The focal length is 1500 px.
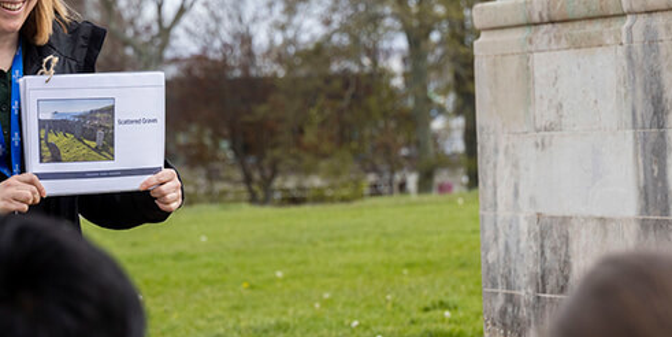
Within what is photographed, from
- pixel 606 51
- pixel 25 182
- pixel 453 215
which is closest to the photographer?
pixel 25 182

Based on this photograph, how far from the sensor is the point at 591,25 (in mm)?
5652

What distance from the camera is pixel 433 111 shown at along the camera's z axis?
134ft

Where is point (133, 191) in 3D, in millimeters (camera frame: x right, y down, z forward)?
(-547, 61, 4043)

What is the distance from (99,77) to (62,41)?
0.30 m

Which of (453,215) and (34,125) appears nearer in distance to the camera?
(34,125)

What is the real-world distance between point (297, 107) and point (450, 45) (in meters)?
5.12

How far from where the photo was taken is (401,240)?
15.8 m

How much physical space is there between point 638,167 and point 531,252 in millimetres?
677

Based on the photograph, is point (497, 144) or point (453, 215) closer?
point (497, 144)

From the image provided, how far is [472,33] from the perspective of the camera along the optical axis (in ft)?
114

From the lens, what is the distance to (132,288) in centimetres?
209

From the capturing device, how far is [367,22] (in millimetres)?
32970

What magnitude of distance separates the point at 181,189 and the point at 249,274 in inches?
373

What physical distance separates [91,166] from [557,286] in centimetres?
246

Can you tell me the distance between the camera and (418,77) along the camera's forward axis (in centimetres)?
3798

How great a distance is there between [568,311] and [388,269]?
11642 mm

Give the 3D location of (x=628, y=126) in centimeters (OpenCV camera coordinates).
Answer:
(105, -15, 551)

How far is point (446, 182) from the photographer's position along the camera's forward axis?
45335 millimetres

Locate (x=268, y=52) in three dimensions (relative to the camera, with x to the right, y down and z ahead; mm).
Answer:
(-2083, -3584, 46778)

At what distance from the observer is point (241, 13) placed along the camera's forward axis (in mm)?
49177

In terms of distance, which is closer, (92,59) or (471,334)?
(92,59)

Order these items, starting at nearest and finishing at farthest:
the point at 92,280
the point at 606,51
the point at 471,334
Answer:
the point at 92,280 → the point at 606,51 → the point at 471,334
